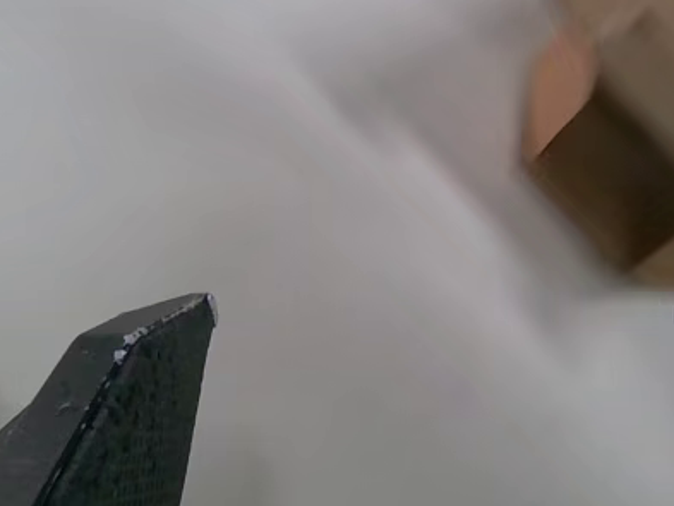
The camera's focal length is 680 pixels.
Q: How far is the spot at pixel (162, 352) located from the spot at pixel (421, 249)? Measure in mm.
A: Approx. 95 millimetres
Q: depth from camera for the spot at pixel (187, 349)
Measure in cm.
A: Approx. 8.6 centimetres
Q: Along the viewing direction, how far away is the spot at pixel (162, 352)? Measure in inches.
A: Approx. 3.1 inches
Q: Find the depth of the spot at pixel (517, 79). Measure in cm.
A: Approx. 20.1 centimetres
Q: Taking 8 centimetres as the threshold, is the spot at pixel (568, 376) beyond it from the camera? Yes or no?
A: Yes
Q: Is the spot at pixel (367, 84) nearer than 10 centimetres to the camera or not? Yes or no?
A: No
